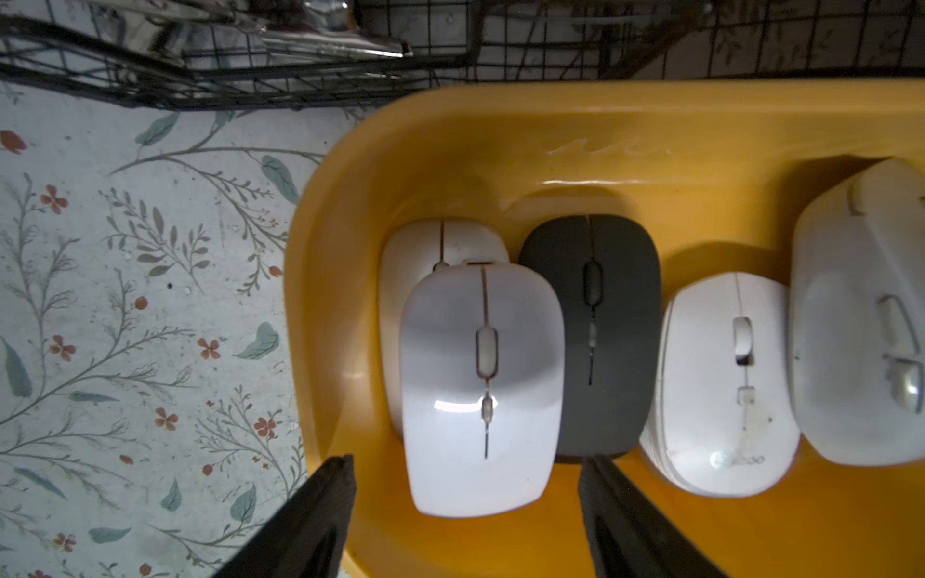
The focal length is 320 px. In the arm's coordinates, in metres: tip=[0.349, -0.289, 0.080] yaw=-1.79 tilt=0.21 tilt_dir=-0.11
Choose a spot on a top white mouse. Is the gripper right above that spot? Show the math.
Top white mouse: at (481, 390)
Going straight down, the gripper lands at: (463, 438)
Offset right in the picture ≈ 0.006 m
Offset up in the picture ≈ 0.018 m
Picture right, in the arm's axes = (cos(yaw), sin(yaw)) = (cos(-1.79), sin(-1.79)) = (-0.217, -0.976)
Picture up, in the arm's axes = (-sin(yaw), cos(yaw)) = (0.976, -0.217)
Move = offset right × picture right + offset up × picture up = 0.006 × (-0.217, -0.976) + 0.018 × (0.976, -0.217) = (0.016, -0.010) m
Goal = tip + move = (0.349, -0.289) + (0.016, -0.010) = (0.365, -0.299) m
Distance to move = √(0.016² + (-0.010)²) = 0.019 m
Lined up (within 0.02 m)? 0.019 < 0.02, so yes
